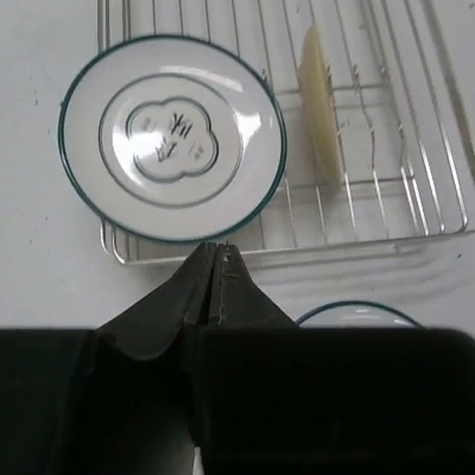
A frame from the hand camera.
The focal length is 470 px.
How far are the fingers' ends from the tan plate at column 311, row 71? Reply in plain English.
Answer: About 26.8 cm straight-line.
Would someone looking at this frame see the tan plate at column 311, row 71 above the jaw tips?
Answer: Yes.
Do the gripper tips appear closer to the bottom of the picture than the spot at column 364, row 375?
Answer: No.
